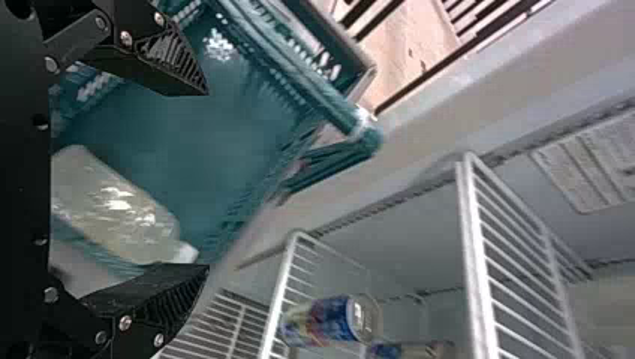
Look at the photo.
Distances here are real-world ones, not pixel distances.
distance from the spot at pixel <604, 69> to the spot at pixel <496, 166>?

120 millimeters

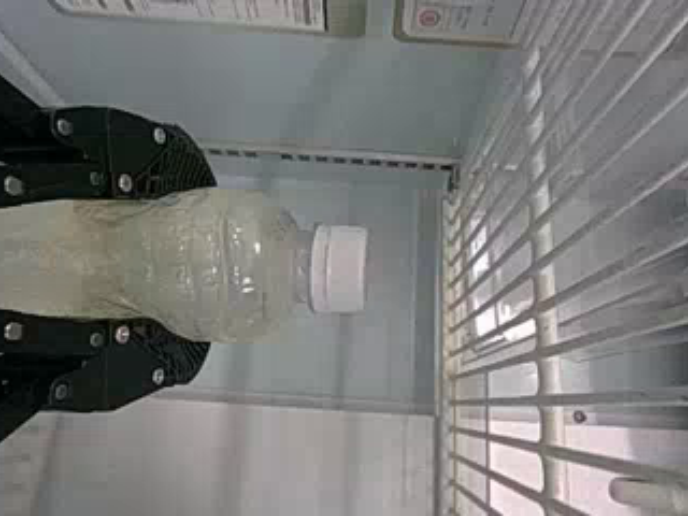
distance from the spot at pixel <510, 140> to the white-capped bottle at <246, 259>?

165 millimeters

